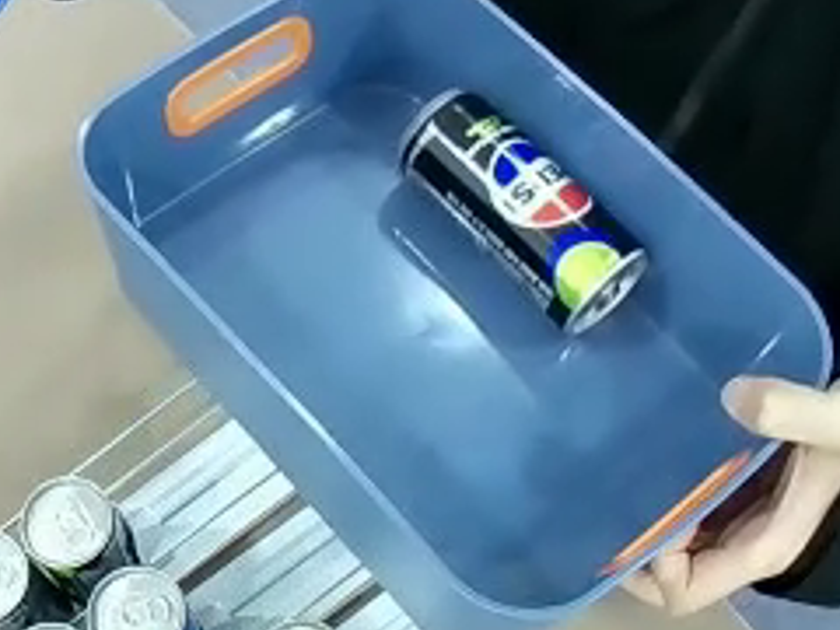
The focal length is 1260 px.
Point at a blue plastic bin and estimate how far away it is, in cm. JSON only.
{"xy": [502, 463], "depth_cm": 53.6}
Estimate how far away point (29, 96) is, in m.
0.932
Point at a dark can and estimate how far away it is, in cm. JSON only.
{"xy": [470, 155], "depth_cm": 53.2}
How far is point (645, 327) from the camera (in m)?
0.554
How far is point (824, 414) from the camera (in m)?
0.444
